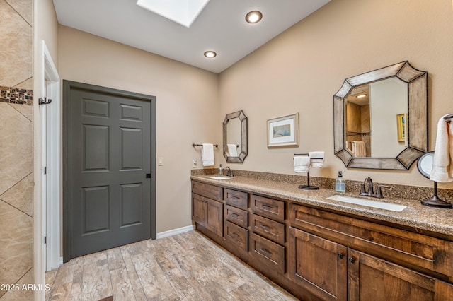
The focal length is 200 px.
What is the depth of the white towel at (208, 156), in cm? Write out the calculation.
Endpoints: (207, 143), (208, 166)
Real span ≈ 39.2 cm
Apparent span = √((208 - 207)² + (166 - 143)²) = 23 px
Distance from the camera = focal length · real span / apparent span = 200 · 39.2 / 23 = 340.9 cm
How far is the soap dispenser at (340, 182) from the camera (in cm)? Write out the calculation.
Endpoints: (340, 170), (340, 193)
Real span ≈ 20.6 cm
Apparent span = 193 - 170 = 23 px
Distance from the camera = focal length · real span / apparent span = 200 · 20.6 / 23 = 179.1 cm
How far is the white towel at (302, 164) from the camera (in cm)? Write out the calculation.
Endpoints: (301, 155), (301, 173)
Real span ≈ 18.2 cm
Apparent span = 173 - 155 = 18 px
Distance from the camera = focal length · real span / apparent span = 200 · 18.2 / 18 = 202.2 cm
